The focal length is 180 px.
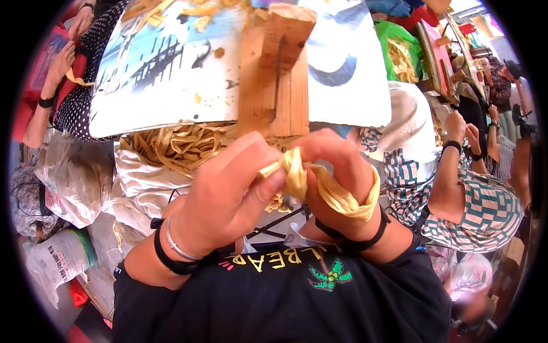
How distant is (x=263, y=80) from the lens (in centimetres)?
18.9

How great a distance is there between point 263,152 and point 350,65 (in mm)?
246

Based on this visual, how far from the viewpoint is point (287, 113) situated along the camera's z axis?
0.662 ft

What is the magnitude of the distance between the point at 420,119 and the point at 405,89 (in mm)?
86

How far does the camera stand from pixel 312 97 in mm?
236

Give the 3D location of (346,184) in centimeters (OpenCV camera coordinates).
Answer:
(5.3, 0.6, 12.6)

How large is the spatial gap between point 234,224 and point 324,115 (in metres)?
0.198

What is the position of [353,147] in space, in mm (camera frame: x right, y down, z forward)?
(51, -20, 108)

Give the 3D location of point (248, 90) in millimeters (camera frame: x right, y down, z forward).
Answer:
(-34, -104, 190)

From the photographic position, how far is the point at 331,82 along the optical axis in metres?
0.236

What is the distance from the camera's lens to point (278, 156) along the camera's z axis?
5.17 inches

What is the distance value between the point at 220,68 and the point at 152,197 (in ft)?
1.672

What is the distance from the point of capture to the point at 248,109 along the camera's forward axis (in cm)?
19.4

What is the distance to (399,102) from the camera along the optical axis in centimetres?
32.4

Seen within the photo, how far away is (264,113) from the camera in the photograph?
19.8 centimetres

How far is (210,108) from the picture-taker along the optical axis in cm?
21.9

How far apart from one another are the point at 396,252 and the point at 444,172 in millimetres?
295
